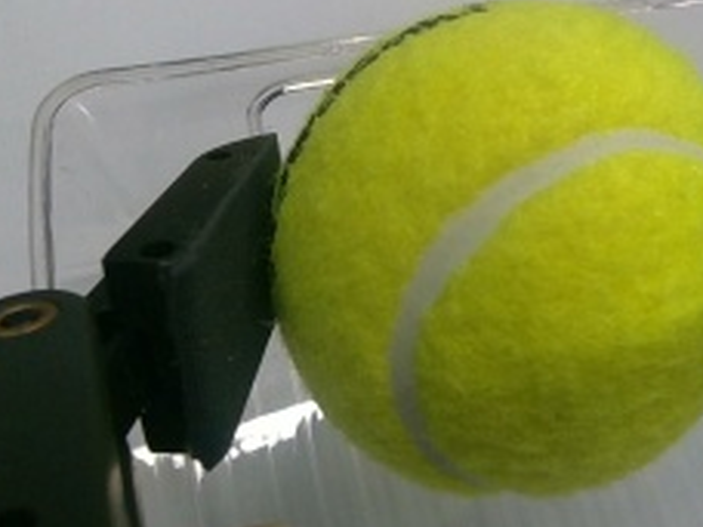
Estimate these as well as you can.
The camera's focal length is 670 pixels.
Prompt: Which is at less depth: the spot at pixel column 245, row 183 or the spot at pixel column 519, row 306?
Response: The spot at pixel column 519, row 306

Prompt: Compute the depth of the yellow tennis ball near column 516, row 245 in camera coordinates.
Response: 72 millimetres

Prompt: Estimate the distance from the camera to the spot at pixel column 208, row 433.
Response: 85 millimetres

Prompt: the depth at the spot at pixel column 624, row 177?
Response: 71 millimetres

Prompt: From the camera, how far is the spot at pixel column 402, row 454?
Response: 88 millimetres

